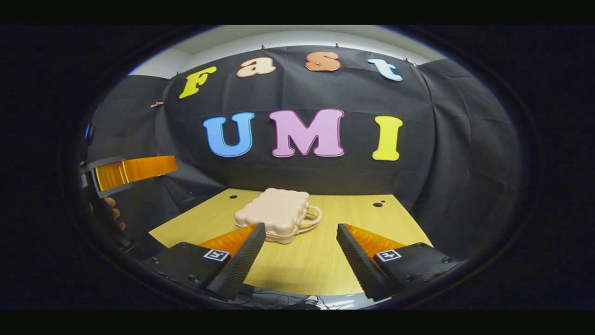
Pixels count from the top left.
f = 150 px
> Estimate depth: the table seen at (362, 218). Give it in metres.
~0.617 metres
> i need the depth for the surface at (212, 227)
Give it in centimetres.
~56.2 centimetres
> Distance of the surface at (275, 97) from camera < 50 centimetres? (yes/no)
no
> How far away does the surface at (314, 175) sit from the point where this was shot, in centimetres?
~81.6 centimetres
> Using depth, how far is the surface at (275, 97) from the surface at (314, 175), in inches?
~21.2 inches
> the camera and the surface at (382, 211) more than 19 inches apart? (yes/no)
yes
